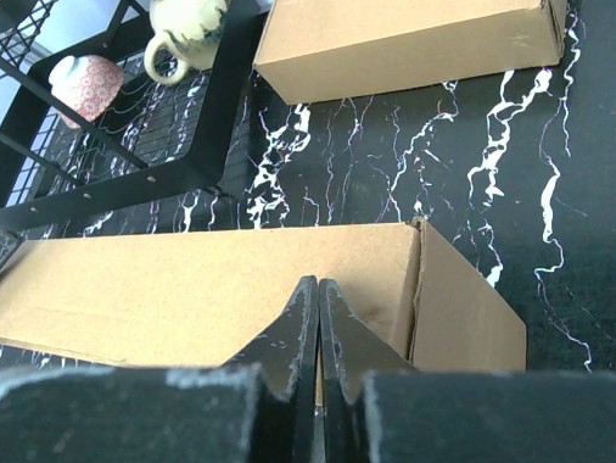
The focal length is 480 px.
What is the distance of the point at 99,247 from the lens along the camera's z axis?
239mm

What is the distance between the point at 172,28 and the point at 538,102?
394 mm

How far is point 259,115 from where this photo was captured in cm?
51.7

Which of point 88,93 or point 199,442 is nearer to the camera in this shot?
point 199,442

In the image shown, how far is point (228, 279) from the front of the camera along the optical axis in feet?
0.588

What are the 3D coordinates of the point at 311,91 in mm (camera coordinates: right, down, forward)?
(3, -135, 461)

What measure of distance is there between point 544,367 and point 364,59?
0.272 meters

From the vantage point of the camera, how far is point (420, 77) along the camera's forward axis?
398 mm

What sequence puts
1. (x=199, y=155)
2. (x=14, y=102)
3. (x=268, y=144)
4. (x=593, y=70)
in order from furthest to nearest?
(x=14, y=102)
(x=268, y=144)
(x=199, y=155)
(x=593, y=70)

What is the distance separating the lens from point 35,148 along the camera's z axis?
0.763 meters

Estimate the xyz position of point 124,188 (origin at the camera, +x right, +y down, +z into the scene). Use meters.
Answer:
(-0.190, -0.045, 0.499)

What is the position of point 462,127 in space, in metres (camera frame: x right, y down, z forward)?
(0.122, -0.082, 0.371)

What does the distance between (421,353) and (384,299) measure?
22 millimetres

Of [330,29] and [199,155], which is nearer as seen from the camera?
[330,29]

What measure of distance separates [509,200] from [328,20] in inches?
8.77

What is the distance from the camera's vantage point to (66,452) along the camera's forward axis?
1.23 inches

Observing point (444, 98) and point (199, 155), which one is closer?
point (444, 98)

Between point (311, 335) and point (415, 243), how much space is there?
2.52 inches

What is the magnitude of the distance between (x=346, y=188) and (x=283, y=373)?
0.341 meters

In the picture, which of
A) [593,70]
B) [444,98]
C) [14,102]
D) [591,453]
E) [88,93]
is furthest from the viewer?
[14,102]

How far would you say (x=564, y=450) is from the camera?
30mm

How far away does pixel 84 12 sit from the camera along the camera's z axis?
70.9 cm

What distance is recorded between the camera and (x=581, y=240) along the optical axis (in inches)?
11.49
